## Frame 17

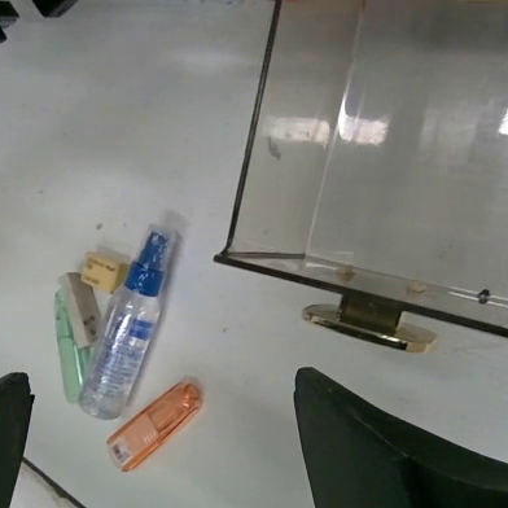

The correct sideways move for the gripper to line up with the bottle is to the left.
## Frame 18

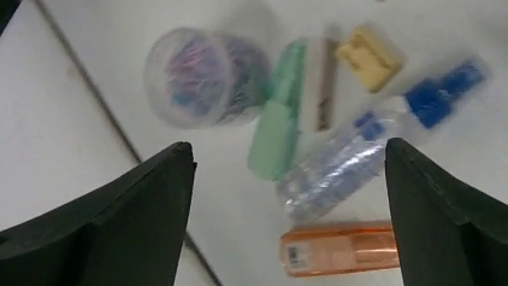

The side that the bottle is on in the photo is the right.
